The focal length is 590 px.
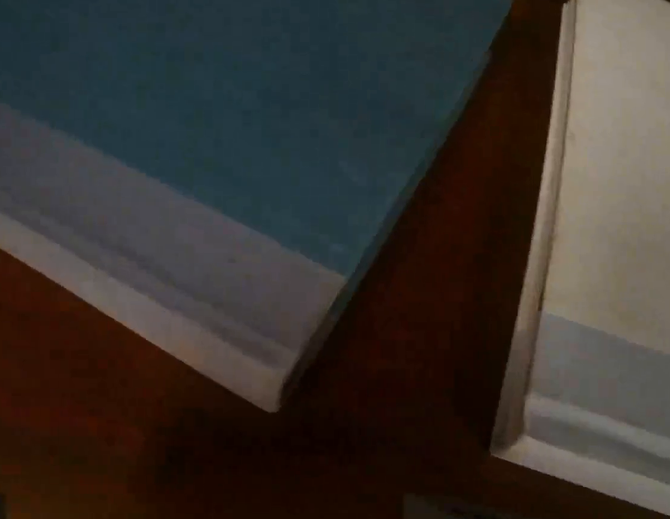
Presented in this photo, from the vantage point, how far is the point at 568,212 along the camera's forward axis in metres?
0.181

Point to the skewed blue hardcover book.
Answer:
(135,86)

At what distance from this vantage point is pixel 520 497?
0.522 ft

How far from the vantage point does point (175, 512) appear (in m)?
0.144

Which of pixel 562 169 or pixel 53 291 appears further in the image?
pixel 562 169

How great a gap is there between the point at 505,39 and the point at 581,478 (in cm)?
16.9

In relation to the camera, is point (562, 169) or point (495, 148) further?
point (495, 148)

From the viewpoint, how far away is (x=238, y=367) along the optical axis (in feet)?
0.465

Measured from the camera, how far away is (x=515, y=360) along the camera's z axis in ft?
0.559

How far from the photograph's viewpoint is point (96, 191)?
0.153m

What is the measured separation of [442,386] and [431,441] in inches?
0.65

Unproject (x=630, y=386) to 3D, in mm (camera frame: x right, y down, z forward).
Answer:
(78, 32, 158)

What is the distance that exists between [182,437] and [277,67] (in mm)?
112

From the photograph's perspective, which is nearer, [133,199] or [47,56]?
[133,199]

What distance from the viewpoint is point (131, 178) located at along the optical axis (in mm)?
156

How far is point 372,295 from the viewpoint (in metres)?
0.183

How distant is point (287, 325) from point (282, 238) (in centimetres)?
2.4

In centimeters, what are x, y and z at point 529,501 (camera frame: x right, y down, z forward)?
(5.5, 6.4, 15.9)
